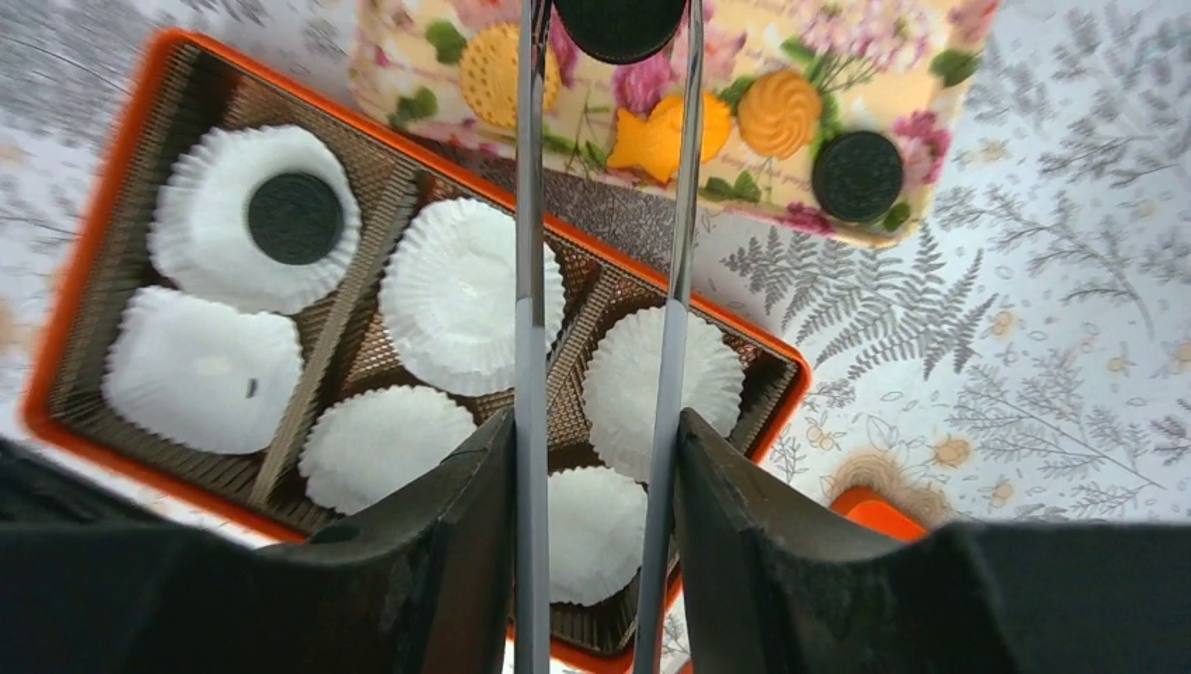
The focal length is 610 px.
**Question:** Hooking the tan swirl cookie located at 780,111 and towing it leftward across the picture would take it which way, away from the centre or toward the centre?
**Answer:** Toward the centre.

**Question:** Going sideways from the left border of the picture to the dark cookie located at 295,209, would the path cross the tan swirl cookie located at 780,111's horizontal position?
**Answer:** No.

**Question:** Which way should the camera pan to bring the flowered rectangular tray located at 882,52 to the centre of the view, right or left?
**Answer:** Right.

